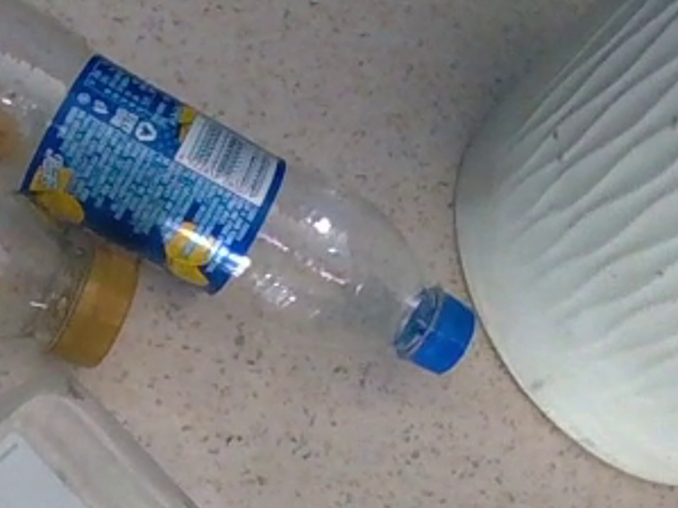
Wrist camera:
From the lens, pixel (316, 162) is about 15.6in away.
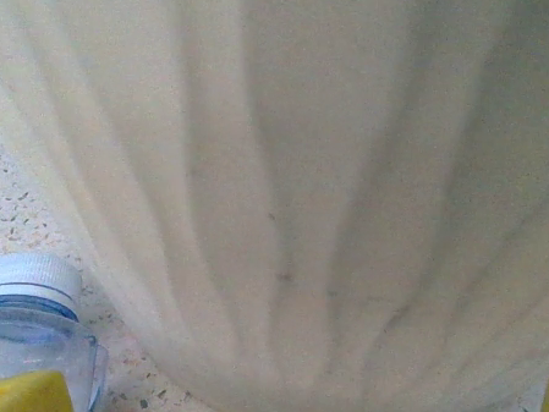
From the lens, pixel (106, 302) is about 7.8in away.
